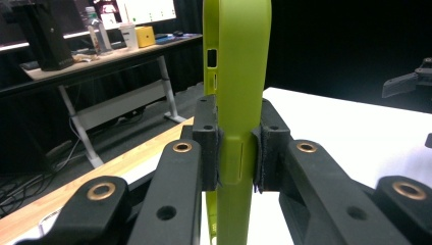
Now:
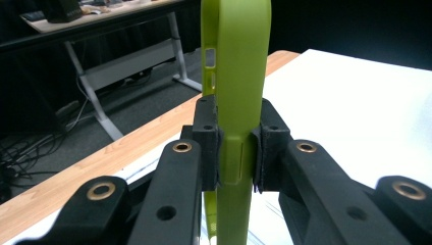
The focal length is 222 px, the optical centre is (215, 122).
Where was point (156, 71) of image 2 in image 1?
[148, 110]
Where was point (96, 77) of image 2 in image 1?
[88, 117]
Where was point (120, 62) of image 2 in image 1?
[112, 103]
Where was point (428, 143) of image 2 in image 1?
[353, 170]
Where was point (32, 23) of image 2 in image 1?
[27, 72]
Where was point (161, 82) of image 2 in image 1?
[153, 120]
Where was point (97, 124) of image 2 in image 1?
[87, 162]
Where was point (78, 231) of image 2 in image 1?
on the gripper
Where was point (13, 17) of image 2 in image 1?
[14, 67]
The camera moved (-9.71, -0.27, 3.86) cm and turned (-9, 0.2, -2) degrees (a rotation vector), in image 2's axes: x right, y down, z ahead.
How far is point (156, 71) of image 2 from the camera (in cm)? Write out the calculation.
In image 1: (148, 110)
Lens distortion: small
Corrected for the turn = (148, 110) rotated by (9, -0.2, 2) degrees = (147, 72)
Shift in x = 147 − 156 = -9 px, too small to triangulate
Estimated depth ≈ 225.1 cm
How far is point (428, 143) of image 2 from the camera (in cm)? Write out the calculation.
In image 1: (353, 170)
Lens distortion: small
Corrected for the turn = (353, 170) rotated by (9, -0.2, 2) degrees = (348, 139)
Shift in x = 348 − 428 = -80 px
Pixels from centre = 348 − 215 = 133 px
Depth = (focal length × move right − pixels from centre × move ahead) / shift = (222 × (-9.71) − 133 × 3.86) / (-80) = (-2155.62 − 513.38) / (-80) = -2669 / (-80) = 33.4 cm
